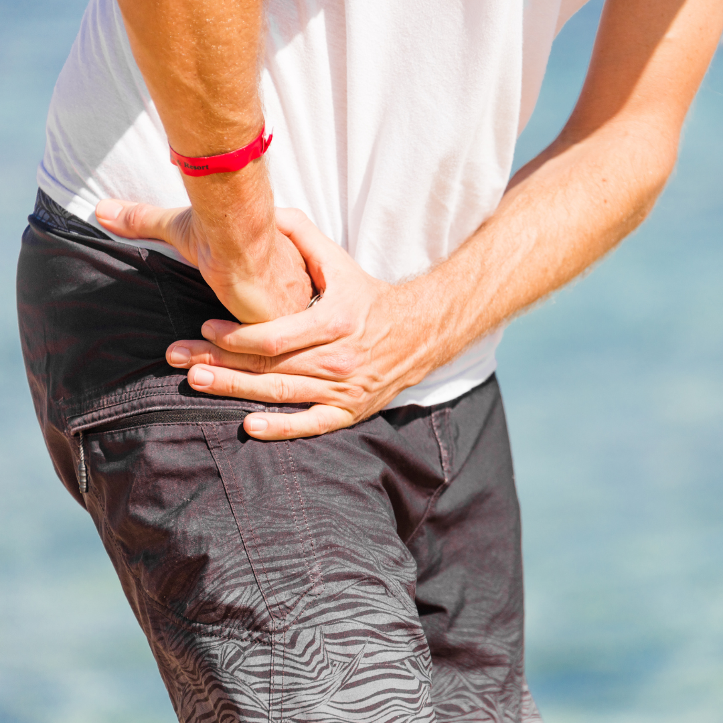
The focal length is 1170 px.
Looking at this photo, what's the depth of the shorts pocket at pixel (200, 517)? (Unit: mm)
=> Roughly 835 mm.
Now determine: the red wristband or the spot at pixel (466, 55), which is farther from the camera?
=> The spot at pixel (466, 55).
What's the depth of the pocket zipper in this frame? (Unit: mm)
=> Roughly 852 mm.
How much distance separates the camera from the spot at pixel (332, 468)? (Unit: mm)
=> Roughly 873 mm.
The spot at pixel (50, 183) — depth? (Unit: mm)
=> Roughly 909 mm.
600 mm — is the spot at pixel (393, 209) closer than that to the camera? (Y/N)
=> N.
